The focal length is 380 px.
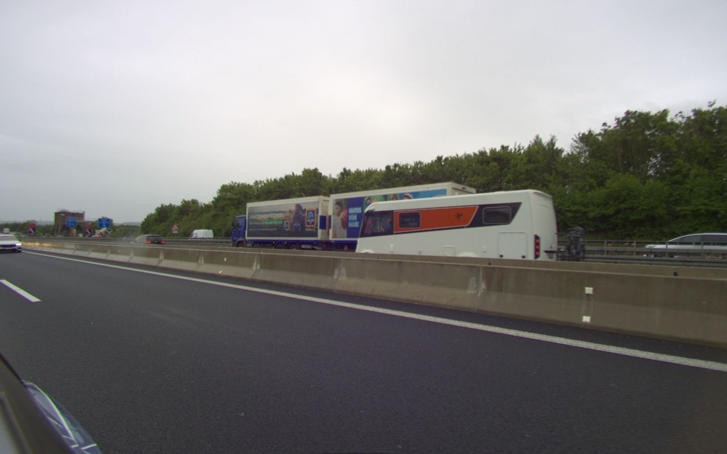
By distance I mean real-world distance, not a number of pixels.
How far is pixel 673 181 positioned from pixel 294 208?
3587cm

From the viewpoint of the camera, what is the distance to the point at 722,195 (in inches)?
1200

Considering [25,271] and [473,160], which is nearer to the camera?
[25,271]

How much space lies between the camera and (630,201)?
9232 millimetres

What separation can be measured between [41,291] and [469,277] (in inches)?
419

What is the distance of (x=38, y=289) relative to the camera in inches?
404

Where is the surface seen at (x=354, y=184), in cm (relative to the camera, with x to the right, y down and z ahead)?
(-64, -730, 6819)

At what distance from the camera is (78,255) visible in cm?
2408

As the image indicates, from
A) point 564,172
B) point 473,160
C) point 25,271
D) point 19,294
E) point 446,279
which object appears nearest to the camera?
point 446,279

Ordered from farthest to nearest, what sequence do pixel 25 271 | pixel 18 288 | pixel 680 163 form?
pixel 680 163
pixel 25 271
pixel 18 288

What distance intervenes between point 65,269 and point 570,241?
19.2 meters

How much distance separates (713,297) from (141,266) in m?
18.7

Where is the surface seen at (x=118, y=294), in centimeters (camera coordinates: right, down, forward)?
(-590, 164, 932)

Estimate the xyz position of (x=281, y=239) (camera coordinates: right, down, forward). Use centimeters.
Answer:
(-493, 88, 2442)

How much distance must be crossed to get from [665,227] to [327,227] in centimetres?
1542

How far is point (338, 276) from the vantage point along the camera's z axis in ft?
29.8

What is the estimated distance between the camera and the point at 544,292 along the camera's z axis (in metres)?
6.02

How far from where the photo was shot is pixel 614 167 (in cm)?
3927

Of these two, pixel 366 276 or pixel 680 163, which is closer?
pixel 366 276

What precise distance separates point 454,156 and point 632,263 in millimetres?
52194

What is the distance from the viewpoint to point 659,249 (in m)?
10.1

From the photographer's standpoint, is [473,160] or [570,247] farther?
[473,160]

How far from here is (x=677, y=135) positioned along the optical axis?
35468mm
